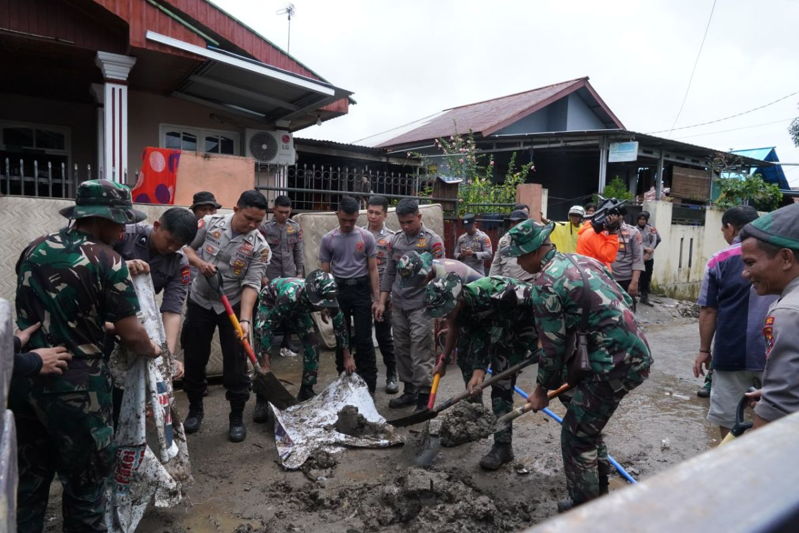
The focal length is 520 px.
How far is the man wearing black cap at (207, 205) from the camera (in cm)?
528.1
